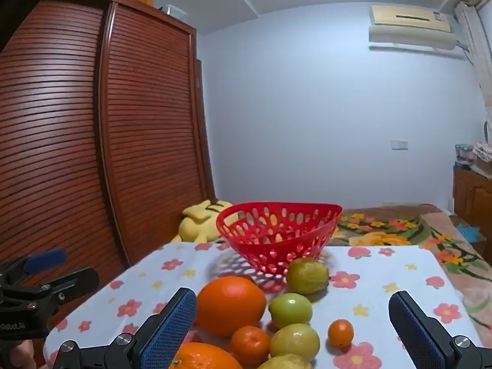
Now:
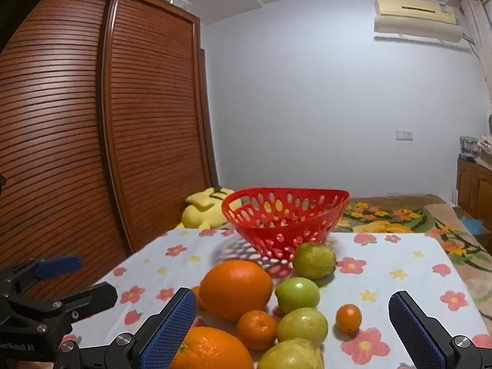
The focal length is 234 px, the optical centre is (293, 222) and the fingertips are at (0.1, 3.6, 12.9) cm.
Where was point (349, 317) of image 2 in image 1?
[341, 332]
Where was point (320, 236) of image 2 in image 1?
[313, 252]
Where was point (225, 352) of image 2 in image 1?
[218, 367]
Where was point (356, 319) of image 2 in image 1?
[348, 334]
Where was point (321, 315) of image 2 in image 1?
[313, 331]
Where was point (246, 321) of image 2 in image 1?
[239, 336]
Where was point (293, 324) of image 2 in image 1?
[285, 340]
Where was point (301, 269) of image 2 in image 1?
[294, 285]
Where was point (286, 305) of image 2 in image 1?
[279, 321]
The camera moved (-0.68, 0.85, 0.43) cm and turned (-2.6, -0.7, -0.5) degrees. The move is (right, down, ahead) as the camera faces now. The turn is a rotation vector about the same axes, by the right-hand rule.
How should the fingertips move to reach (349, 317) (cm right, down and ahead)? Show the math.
Same point in image 1: (341, 332)
Lens distortion: too large to triangulate
Depth ≈ 24.5 cm
Right of the camera ≈ 6.3 cm
Down from the camera ≈ 10.7 cm
From the fingertips = (right, down, depth) - fingertips = (6.3, 10.7, 24.5) - (0.1, 3.6, 12.9) = (6.2, 7.1, 11.6) cm
Between the fingers? no
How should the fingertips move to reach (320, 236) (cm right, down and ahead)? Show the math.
Same point in image 1: (313, 252)
Lens distortion: small
Without the rotation = (313, 252) rotated by (2.6, 0.7, 0.5) degrees = (316, 241)
Disparity in y = 241 - 236 = 5 px, too small to triangulate
Depth ≈ 38.8 cm
Right of the camera = (x - centre x) * depth / focal length = (320 - 293) * 38.8 / 234 = 4.5 cm
Down from the camera = (y - centre y) * depth / focal length = (236 - 222) * 38.8 / 234 = 2.3 cm
From the fingertips = (right, down, depth) - fingertips = (4.5, 2.3, 38.8) - (0.1, 3.6, 12.9) = (4.4, -1.3, 25.9) cm
Between the fingers? no
